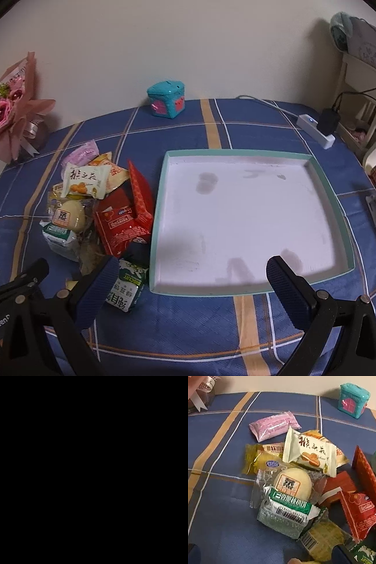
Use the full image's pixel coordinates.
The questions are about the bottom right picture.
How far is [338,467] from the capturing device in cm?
28.8

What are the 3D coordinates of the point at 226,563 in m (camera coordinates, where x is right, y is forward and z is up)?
(-0.076, 0.177, -0.128)

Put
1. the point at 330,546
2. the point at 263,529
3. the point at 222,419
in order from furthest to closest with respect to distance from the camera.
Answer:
the point at 222,419 → the point at 263,529 → the point at 330,546

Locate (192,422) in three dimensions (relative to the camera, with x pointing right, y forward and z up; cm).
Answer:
(-26.6, 40.7, 16.1)

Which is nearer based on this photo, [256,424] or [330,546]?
[330,546]

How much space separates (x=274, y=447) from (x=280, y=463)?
3.9 cm

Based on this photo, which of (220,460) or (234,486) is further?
(220,460)

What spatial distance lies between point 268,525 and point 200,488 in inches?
5.80

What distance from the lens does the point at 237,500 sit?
241mm

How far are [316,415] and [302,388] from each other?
16.4cm

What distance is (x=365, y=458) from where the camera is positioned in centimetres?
23.4

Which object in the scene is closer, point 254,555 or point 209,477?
point 254,555

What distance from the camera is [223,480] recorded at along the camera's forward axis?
26.6 centimetres

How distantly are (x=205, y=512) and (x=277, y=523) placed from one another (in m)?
0.125

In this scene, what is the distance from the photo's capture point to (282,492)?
0.193 meters

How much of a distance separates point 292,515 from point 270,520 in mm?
35

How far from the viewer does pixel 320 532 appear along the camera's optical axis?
0.183 meters

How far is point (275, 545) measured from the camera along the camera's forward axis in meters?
0.197

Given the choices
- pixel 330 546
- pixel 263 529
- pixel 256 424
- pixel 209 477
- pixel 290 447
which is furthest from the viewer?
pixel 256 424

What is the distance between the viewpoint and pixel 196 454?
12.24 inches

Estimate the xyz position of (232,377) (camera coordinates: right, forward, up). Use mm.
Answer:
(-163, 477, 352)

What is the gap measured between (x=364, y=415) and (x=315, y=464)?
35.3cm

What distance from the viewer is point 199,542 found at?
7.60 inches
